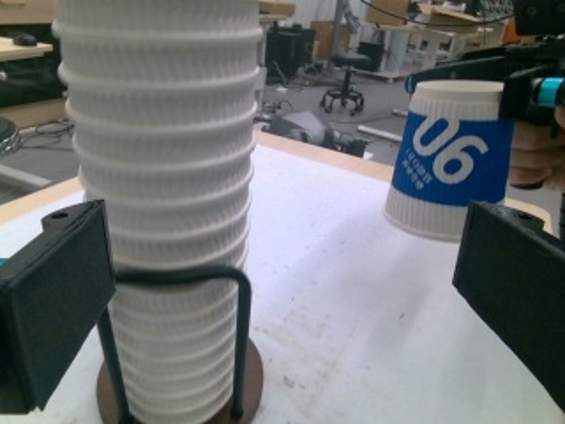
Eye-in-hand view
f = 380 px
How far into the scene is the surface at x=32, y=83, counting from the camera? 2283 mm
Camera distance of the surface at x=308, y=394? 260 mm
Given the surface at x=318, y=60 and the surface at x=336, y=359, return the one closer to the camera. The surface at x=336, y=359
Now determine: the surface at x=412, y=368 or the surface at x=299, y=92, which is farther from the camera? The surface at x=299, y=92
Estimate the distance from the camera to the surface at x=350, y=232. 447 mm
How far is the surface at x=308, y=394 to the surface at x=299, y=92? 3717 mm
Tell me how far it is between the surface at x=350, y=232 and the surface at x=336, y=359. 185 mm
What's the length of the vector from the surface at x=32, y=83 to the surface at x=412, y=368? 2765 mm
